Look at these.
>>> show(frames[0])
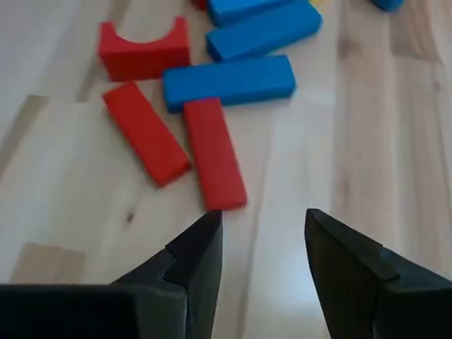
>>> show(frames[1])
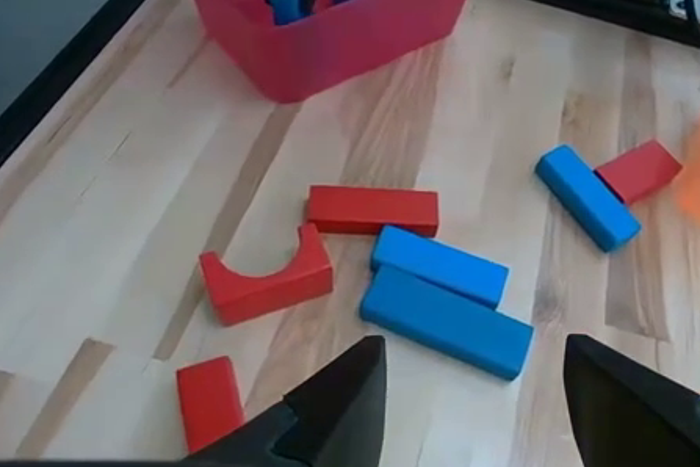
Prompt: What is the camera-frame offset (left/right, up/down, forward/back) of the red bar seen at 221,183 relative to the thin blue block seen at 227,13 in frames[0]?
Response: Left by 0.002 m; down by 0.129 m; back by 0.053 m.

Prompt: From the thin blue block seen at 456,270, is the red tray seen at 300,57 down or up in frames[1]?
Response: Up.

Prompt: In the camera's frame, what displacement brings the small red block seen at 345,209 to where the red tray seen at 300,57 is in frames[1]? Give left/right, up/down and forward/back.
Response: Left by 0.032 m; up by 0.097 m; forward by 0.022 m.

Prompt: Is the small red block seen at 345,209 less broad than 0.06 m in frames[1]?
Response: Yes.

